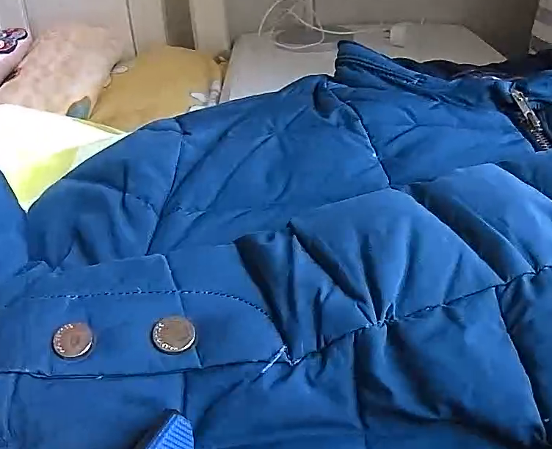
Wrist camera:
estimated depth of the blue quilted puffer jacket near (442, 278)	13.2 cm.
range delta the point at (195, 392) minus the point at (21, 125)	-16.9 cm.
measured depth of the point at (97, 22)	84.1 cm.
